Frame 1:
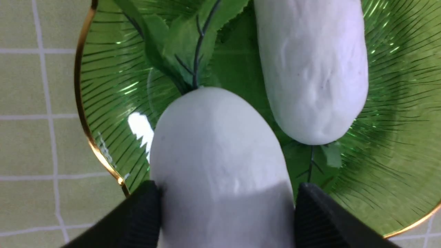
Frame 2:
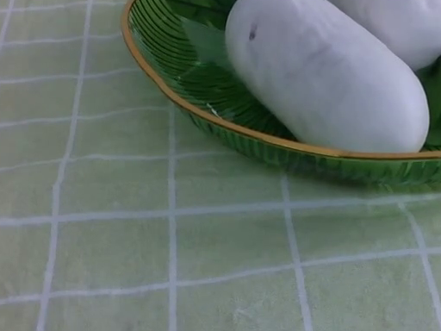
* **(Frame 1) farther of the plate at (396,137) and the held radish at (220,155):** plate
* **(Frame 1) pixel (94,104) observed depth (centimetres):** 16
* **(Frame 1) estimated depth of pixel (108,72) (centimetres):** 17
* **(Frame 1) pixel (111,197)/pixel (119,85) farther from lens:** pixel (111,197)
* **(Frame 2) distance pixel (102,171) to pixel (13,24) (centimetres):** 16
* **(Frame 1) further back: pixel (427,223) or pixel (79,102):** pixel (427,223)
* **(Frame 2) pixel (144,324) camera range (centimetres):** 28
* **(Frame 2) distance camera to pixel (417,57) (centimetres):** 36
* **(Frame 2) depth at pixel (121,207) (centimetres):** 33
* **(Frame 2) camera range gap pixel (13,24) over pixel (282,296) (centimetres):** 18
